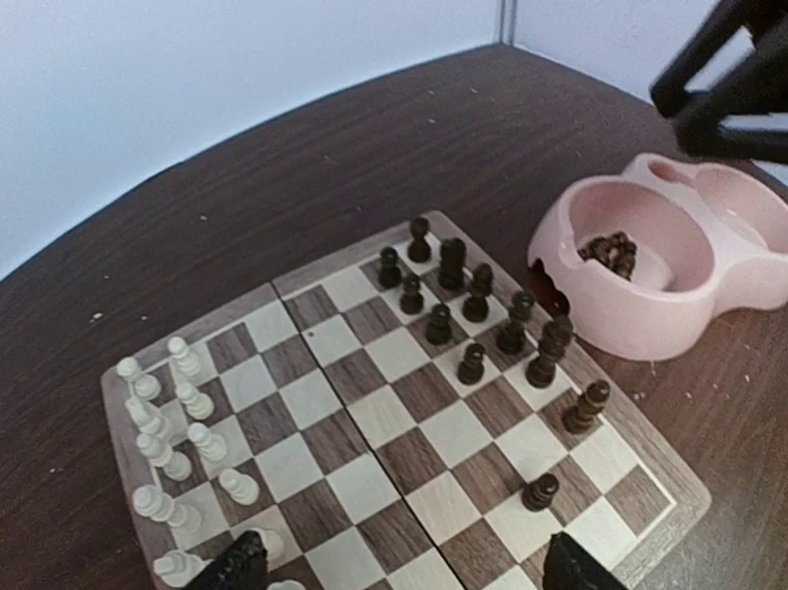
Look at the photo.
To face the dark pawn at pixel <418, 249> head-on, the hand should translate 0.009m to the right and 0.008m up.
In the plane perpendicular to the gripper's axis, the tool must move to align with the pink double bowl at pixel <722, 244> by 0.257m to the right and 0.029m up.
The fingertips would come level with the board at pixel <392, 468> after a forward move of 0.114m.
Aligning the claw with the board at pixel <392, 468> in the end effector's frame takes 0.007m to the left and 0.075m down.
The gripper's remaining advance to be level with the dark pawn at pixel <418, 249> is 0.248m.
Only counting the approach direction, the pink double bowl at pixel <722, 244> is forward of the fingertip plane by 0.232m.
